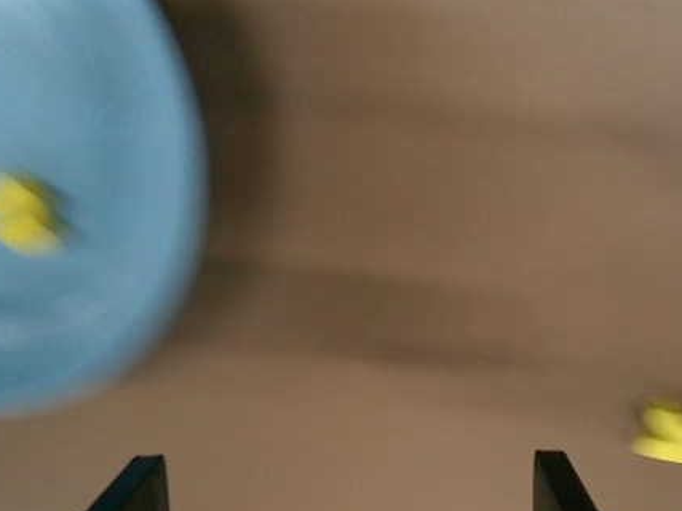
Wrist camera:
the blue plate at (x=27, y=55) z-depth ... 188 mm
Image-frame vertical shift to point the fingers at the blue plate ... up
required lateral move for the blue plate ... left
